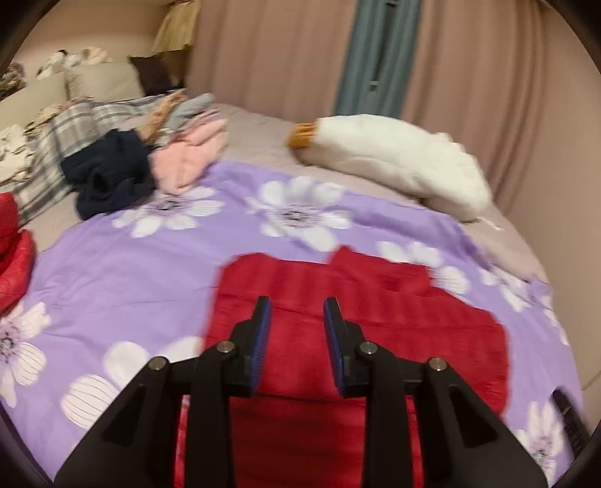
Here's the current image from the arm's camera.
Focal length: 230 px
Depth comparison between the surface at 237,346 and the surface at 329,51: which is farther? surface at 329,51
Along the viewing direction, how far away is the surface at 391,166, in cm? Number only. 49.5
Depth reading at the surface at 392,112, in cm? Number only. 97.3
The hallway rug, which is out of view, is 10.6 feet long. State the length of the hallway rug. The hallway rug is 10.6 feet long.
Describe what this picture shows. A black two-fingered gripper is held over a bed where a red garment is laid out on a purple floral cover, with other clothes piled nearby and curtains behind.
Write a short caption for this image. Gripper above a red garment on a bed
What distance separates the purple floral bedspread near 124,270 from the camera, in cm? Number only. 28.3
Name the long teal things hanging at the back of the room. Curtains
